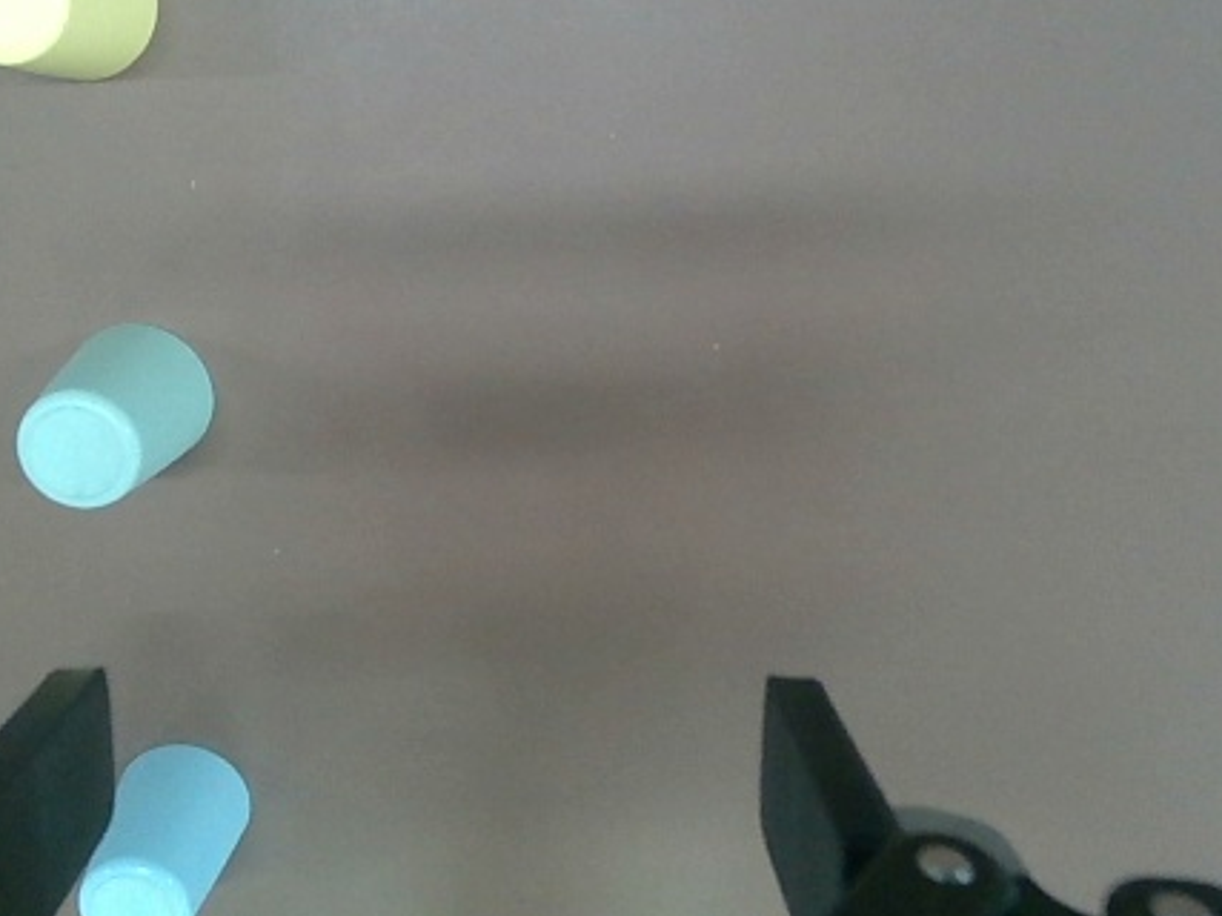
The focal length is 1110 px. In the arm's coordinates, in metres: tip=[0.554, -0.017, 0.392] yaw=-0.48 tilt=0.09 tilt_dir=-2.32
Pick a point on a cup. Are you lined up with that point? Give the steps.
Cup: pixel (130, 402)
Where the gripper would land: (512, 256)
Offset right in the picture ~ -0.170 m
Offset up in the picture ~ -0.053 m
Picture right, in the arm's axes = (cos(yaw), sin(yaw)) = (cos(-0.48), sin(-0.48)) = (0.887, -0.462)
Picture up, in the arm's axes = (-sin(yaw), cos(yaw)) = (0.462, 0.887)
Move = offset right * picture right + offset up * picture up = -0.170 * (0.887, -0.462) + (-0.053) * (0.462, 0.887) = (-0.175, 0.032) m
Target = tip + move = (0.554, -0.017) + (-0.175, 0.032) = (0.379, 0.015) m
Length of the move = sqrt((-0.175)**2 + 0.032**2) = 0.178 m
Lined up (within 0.02 m)? 0.178 >= 0.02, so no
